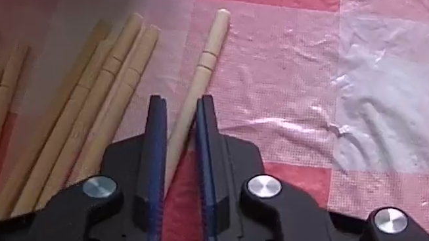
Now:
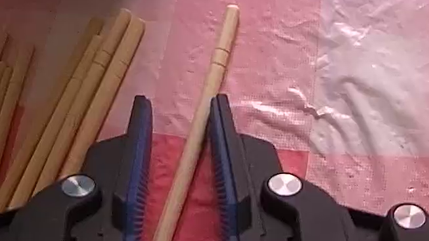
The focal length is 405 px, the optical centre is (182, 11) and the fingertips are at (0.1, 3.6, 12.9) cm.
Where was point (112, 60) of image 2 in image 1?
[122, 68]
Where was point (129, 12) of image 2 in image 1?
[141, 17]
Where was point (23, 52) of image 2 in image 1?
[16, 52]
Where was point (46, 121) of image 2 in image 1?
[51, 128]
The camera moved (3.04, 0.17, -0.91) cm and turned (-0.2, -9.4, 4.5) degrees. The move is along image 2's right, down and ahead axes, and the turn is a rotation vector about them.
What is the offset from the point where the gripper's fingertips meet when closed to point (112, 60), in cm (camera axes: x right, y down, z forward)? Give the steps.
Same point in image 1: (122, 68)
Lens distortion: small
Without the rotation = (122, 68) rotated by (0.2, 9.4, -4.5) degrees = (193, 68)
Parallax in x = 193 - 112 = 81 px
Pixels from centre = 193 - 182 = 11 px
Depth = (focal length * move right - pixels from centre * move ahead) / parallax = (405 * 3.04 - 11 * (-0.91)) / 81 = (1231.2 - (-10.01)) / 81 = 1241.21 / 81 = 15.3 cm
Right of the camera = (x - centre x) * depth / focal length = (112 - 182) * 15.3 / 405 = -2.6 cm
Down from the camera = (y - centre y) * depth / focal length = (60 - 11) * 15.3 / 405 = 1.9 cm
From the fingertips = (right, down, depth) - fingertips = (-2.6, 1.9, 15.3) - (0.1, 3.6, 12.9) = (-2.7, -1.7, 2.4) cm
Between the fingers? no
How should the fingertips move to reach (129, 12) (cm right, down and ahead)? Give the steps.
Same point in image 1: (141, 17)
Lens distortion: small
Without the rotation = (141, 17) rotated by (0.2, 9.4, -4.5) degrees = (208, 16)
Parallax in x = 208 - 129 = 79 px
Pixels from centre = 208 - 182 = 26 px
Depth = (focal length * move right - pixels from centre * move ahead) / parallax = (405 * 3.04 - 26 * (-0.91)) / 79 = (1231.2 - (-23.66)) / 79 = 1254.86 / 79 = 15.9 cm
Right of the camera = (x - centre x) * depth / focal length = (129 - 182) * 15.9 / 405 = -2.1 cm
Down from the camera = (y - centre y) * depth / focal length = (12 - 11) * 15.9 / 405 = 0.0 cm
From the fingertips = (right, down, depth) - fingertips = (-2.1, 0.0, 15.9) - (0.1, 3.6, 12.9) = (-2.2, -3.6, 3.0) cm
Between the fingers? no
